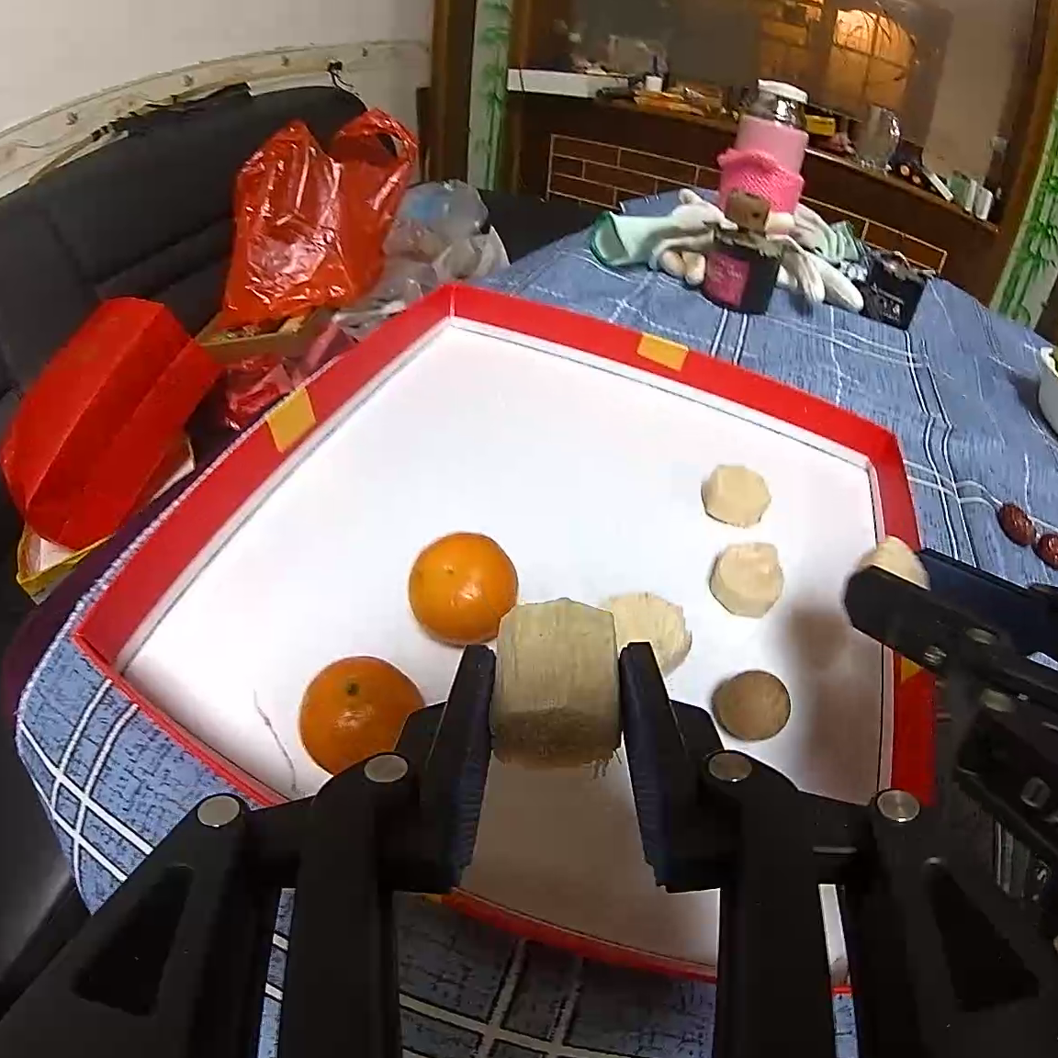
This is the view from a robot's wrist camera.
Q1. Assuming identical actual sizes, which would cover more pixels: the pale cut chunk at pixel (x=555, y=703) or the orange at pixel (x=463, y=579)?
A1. the pale cut chunk

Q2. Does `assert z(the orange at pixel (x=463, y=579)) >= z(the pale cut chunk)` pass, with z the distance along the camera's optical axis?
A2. yes

